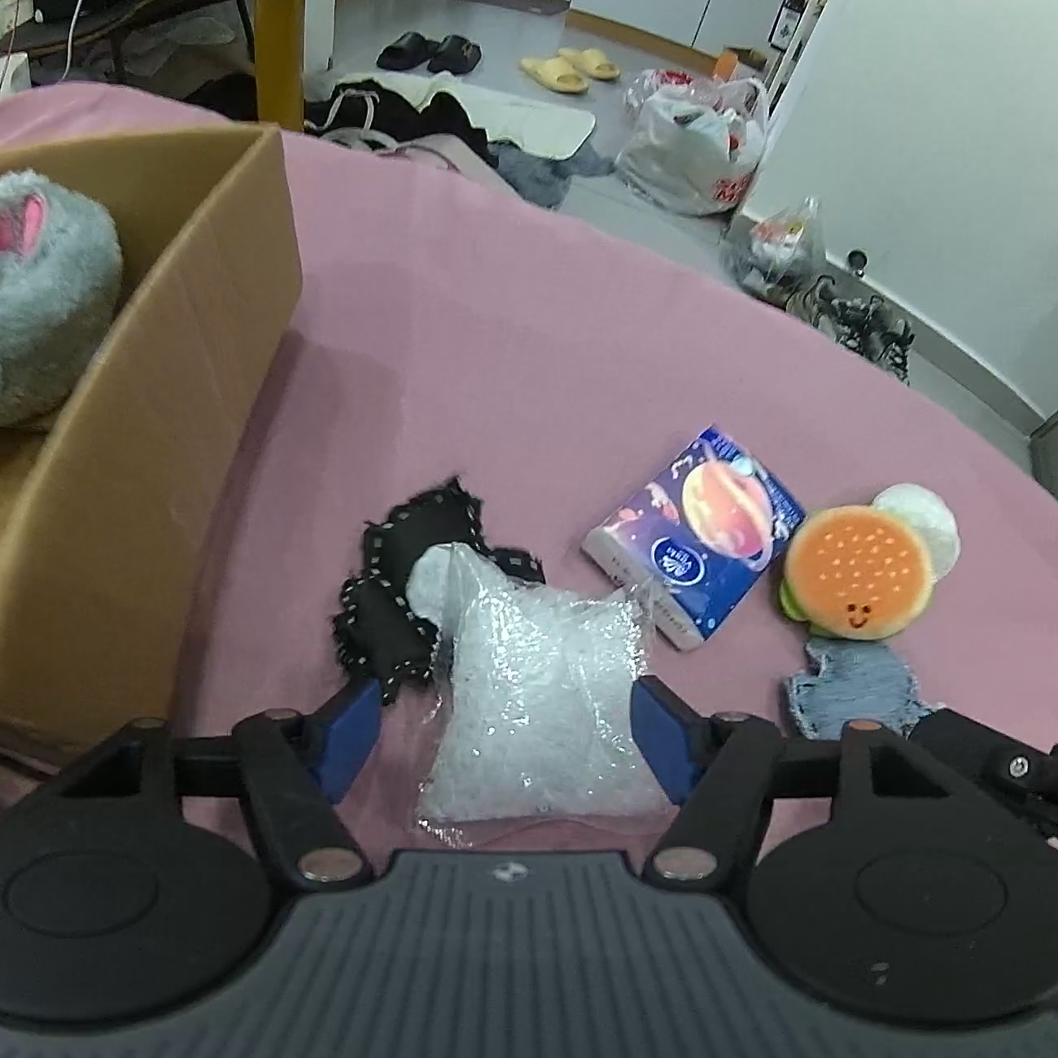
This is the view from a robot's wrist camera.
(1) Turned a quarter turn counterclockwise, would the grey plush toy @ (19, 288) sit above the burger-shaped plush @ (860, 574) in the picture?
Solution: no
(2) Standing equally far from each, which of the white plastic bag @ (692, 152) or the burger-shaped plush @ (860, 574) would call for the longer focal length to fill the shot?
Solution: the burger-shaped plush
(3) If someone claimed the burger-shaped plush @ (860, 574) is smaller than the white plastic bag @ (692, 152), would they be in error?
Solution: no
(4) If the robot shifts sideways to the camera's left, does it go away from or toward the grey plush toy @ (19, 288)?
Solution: toward
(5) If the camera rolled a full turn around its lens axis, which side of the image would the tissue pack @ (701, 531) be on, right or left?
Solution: right
